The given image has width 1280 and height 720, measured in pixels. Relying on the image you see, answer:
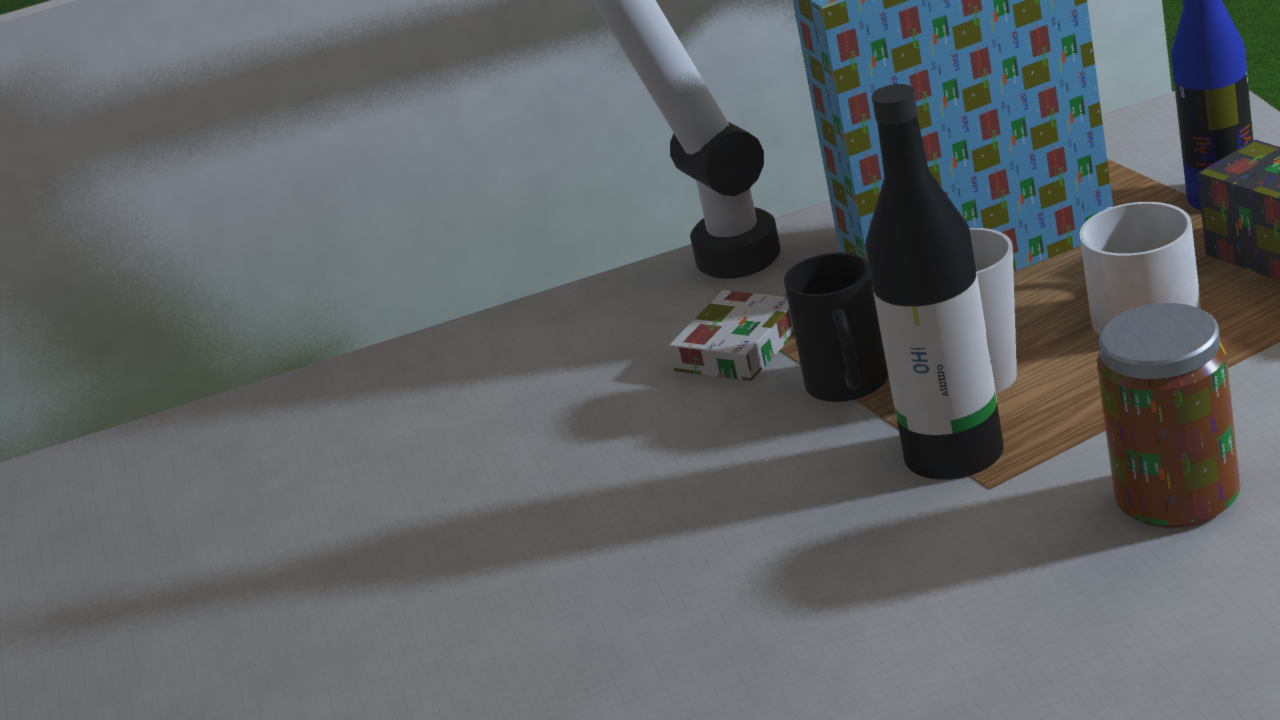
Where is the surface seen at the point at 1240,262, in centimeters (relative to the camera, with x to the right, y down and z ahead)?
(48.9, -7.9, 208.0)

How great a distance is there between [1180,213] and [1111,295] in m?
0.089

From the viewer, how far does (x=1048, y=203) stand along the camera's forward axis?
7.012ft

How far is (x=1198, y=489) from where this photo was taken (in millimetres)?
1773

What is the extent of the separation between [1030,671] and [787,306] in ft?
1.714

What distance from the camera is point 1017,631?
1.730m

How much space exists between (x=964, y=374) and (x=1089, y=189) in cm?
35.4

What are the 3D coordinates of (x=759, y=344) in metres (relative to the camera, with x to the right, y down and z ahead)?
(0.098, -0.013, 2.089)

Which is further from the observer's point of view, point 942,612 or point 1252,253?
point 1252,253

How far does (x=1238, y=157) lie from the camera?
2.082m

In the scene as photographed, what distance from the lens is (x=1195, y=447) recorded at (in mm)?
1756

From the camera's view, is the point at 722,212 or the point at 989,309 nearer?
the point at 989,309

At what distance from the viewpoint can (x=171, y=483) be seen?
2.138 metres

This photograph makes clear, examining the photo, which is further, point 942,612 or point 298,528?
point 298,528

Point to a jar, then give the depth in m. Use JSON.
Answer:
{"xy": [1168, 415], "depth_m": 1.742}

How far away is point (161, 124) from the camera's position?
90.68 inches

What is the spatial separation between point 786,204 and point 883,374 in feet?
1.654

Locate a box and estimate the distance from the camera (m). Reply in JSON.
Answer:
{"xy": [733, 336], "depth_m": 2.103}

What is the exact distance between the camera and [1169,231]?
2041mm
